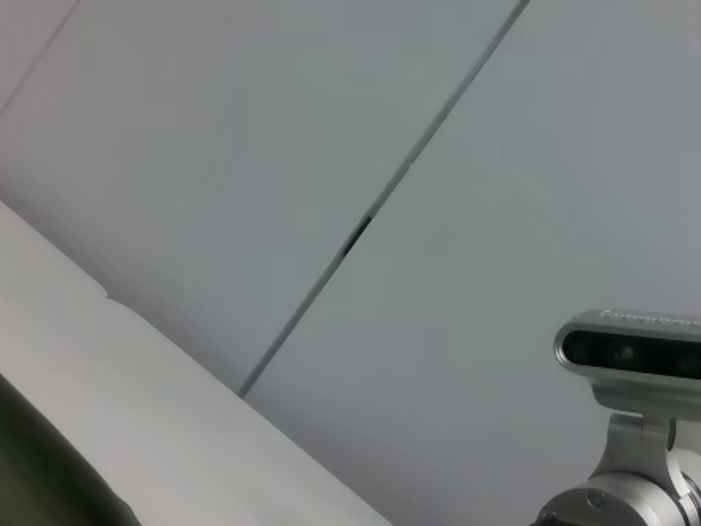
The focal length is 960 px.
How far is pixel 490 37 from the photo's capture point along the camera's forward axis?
0.882 metres

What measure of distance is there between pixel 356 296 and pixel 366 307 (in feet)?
0.045

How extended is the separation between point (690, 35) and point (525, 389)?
342mm

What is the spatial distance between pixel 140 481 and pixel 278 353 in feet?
1.148

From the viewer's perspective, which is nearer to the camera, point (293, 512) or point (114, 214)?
point (293, 512)

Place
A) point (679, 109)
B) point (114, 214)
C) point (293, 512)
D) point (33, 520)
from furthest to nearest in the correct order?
point (114, 214) > point (679, 109) > point (293, 512) > point (33, 520)

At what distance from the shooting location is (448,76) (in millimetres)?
888

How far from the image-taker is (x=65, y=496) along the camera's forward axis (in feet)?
1.573

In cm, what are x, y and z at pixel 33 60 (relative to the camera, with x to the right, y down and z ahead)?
(-32.8, -21.0, 99.2)

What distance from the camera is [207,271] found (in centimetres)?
93.5

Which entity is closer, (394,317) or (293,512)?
(293,512)

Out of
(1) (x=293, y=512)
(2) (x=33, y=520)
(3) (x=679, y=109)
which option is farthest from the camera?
(3) (x=679, y=109)

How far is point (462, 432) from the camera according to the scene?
87.1 cm

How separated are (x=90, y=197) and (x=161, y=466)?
16.95 inches

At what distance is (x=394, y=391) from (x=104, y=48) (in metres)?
0.455

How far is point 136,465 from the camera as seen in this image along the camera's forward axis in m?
0.589

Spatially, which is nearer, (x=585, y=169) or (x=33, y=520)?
(x=33, y=520)

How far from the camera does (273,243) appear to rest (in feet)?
3.021

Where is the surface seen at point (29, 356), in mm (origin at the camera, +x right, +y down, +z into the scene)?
(-210, 61, 631)

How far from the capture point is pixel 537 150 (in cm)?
86.7

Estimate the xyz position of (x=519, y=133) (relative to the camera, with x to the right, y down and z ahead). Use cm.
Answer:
(15.3, -11.8, 87.1)

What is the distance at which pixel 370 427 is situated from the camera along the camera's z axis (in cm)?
89.0

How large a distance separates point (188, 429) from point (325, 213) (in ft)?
0.921
